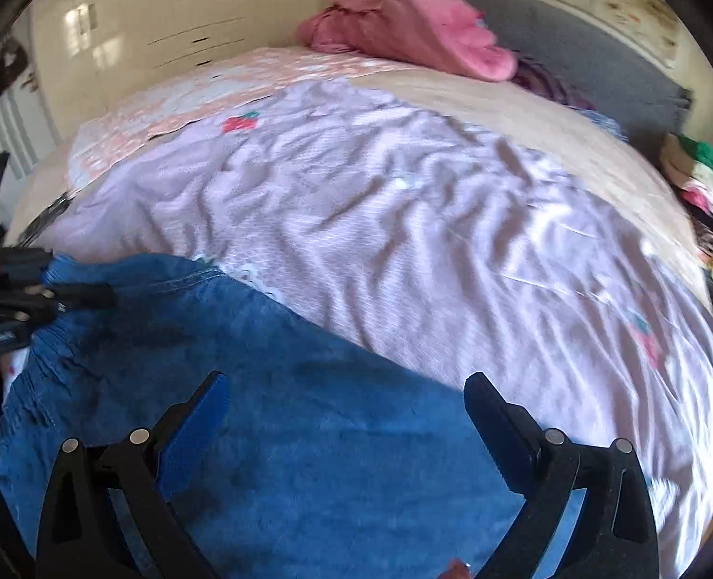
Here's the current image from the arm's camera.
Is point (x=204, y=392) further back in the scene than point (x=397, y=378)? (yes/no)
Answer: No.
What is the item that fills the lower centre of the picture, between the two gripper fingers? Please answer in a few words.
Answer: A piece of blue denim fabric
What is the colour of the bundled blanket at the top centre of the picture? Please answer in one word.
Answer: Pink
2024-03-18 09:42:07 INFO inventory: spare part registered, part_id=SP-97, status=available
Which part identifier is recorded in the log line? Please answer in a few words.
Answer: SP-97
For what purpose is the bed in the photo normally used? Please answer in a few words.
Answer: Sleeping or resting
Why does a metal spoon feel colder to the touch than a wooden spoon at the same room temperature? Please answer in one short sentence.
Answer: Metal conducts heat away from the hand faster than wood does.
